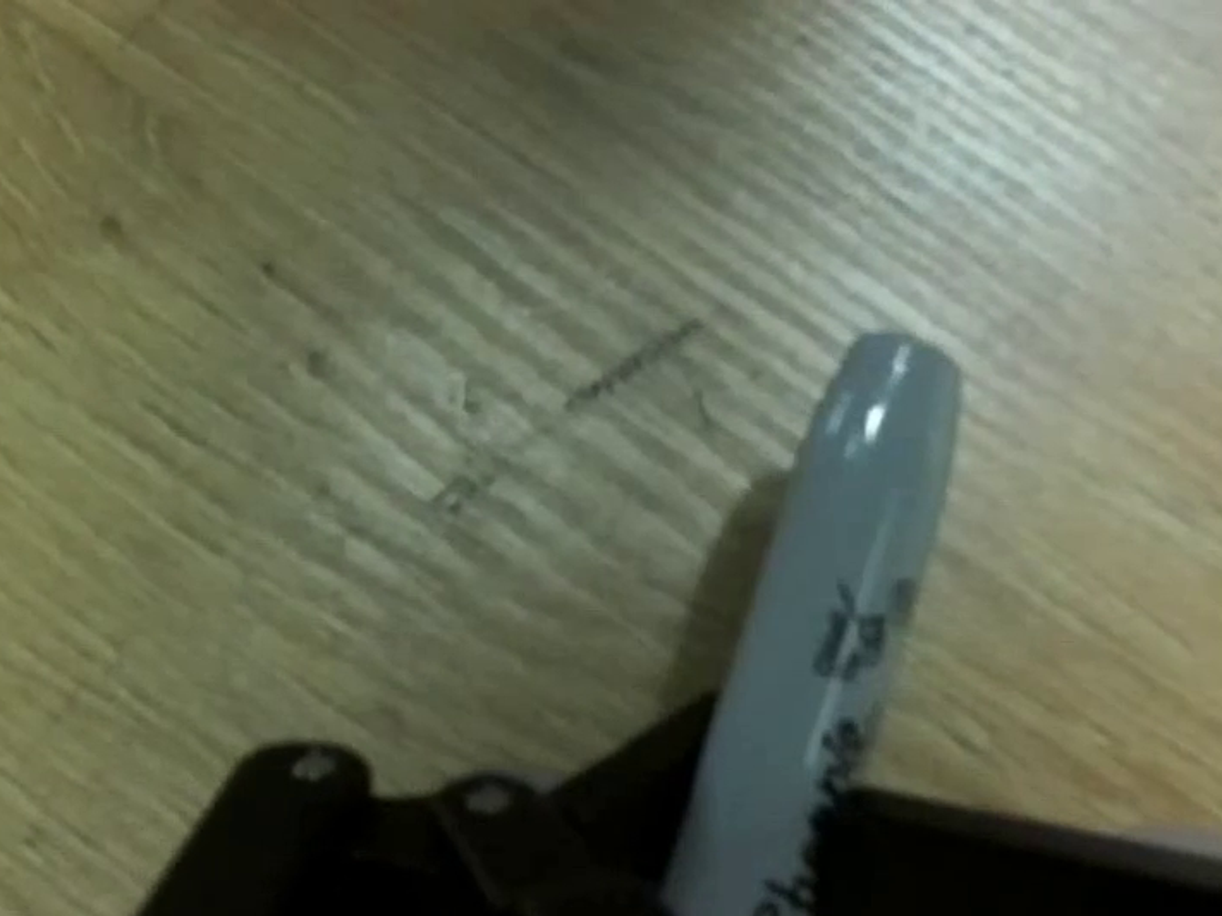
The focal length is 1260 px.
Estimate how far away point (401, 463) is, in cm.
16.6
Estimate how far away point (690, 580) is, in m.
0.164
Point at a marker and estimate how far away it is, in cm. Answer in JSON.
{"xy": [844, 566], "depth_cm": 13.8}
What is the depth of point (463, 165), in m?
0.172
